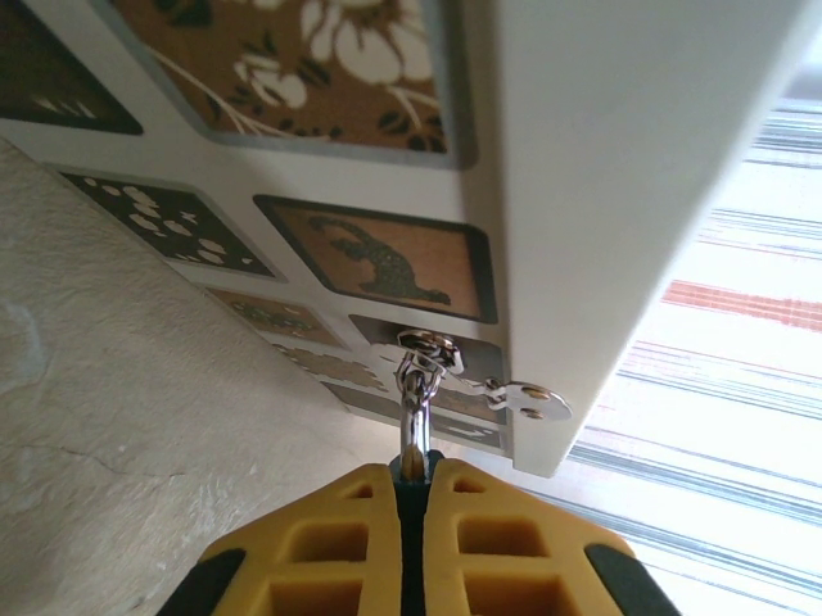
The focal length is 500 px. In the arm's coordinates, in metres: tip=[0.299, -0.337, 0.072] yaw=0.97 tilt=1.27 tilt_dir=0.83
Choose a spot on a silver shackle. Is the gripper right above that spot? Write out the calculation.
Silver shackle: pixel (411, 416)
Going straight down, the gripper lands at: (170, 419)
Gap right in the image ≈ 0.005 m
Gap up in the image ≈ 0.013 m
Image right, in the arm's axes = (cos(yaw), sin(yaw)) = (cos(0.97), sin(0.97)) = (0.565, 0.825)
Image up, in the arm's axes = (-sin(yaw), cos(yaw)) = (-0.825, 0.565)
Move = gap right · image right + gap up · image up = 0.005 · (0.565, 0.825) + 0.013 · (-0.825, 0.565) = (-0.008, 0.011) m
Goal = tip + move = (0.299, -0.337) + (-0.008, 0.011) = (0.291, -0.326) m
Distance to move = √((-0.008)² + 0.011²) = 0.014 m
Lined up (within 0.02 m)? 0.014 < 0.02, so yes
